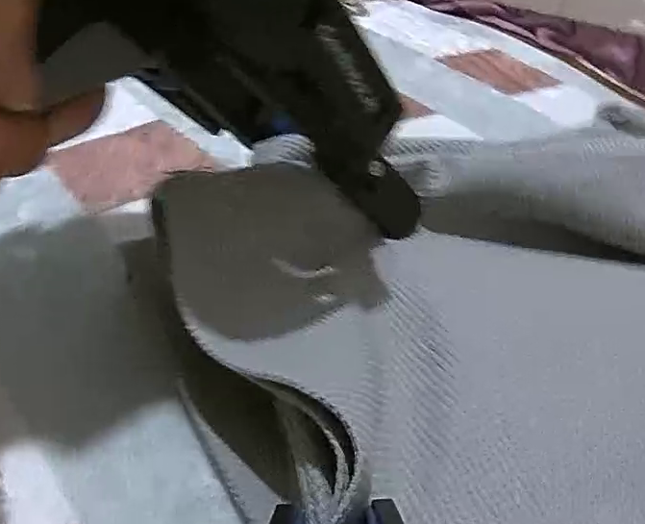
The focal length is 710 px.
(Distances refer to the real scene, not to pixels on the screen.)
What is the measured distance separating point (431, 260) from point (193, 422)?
95 millimetres

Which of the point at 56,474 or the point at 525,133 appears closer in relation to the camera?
the point at 56,474

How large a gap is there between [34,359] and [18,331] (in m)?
0.02

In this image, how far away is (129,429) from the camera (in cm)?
20.3

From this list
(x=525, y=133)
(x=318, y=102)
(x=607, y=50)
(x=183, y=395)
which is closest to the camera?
(x=318, y=102)

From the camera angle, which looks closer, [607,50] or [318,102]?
[318,102]

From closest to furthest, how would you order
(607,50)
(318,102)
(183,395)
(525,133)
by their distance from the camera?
(318,102) → (183,395) → (525,133) → (607,50)

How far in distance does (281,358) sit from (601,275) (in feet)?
0.42

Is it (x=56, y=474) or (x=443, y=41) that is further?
(x=443, y=41)

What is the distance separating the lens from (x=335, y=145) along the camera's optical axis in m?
0.20

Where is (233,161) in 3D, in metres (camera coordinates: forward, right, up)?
(0.337, -0.042, 0.049)

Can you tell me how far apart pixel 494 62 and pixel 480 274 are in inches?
11.71

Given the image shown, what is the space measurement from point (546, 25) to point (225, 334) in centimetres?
45.5

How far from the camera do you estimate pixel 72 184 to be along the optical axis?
314 mm

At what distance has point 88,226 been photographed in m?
0.29

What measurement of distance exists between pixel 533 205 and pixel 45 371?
18.3cm

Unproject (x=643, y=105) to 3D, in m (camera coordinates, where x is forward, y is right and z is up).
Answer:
(0.458, 0.223, 0.116)

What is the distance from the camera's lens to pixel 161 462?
194 mm

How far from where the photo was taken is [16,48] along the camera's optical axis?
0.15 m

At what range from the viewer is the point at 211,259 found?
20.7cm

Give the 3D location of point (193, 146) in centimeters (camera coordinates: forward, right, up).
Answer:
(34.7, -6.3, 5.8)

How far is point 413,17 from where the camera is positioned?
555mm

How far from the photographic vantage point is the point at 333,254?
0.22 meters
